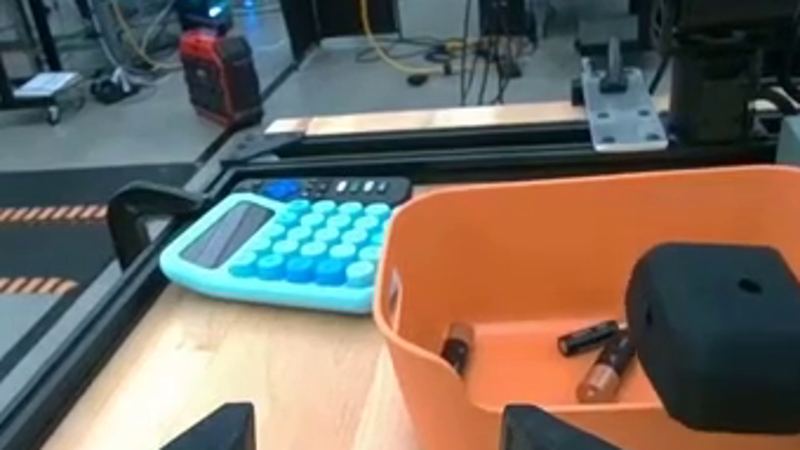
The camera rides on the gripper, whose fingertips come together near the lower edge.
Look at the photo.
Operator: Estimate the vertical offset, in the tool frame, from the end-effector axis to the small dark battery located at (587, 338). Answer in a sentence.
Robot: Move 9.2 centimetres down.
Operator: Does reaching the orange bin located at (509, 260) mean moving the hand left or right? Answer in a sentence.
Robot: For the orange bin located at (509, 260), it's right.
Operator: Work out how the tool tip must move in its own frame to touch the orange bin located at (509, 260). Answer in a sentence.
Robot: Go 8.3 centimetres right, 5.9 centimetres down and 27.7 centimetres forward.
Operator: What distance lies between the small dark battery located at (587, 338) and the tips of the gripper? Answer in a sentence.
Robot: I'd put it at 29.5 centimetres.
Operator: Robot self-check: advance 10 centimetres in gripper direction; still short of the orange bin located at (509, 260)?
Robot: yes
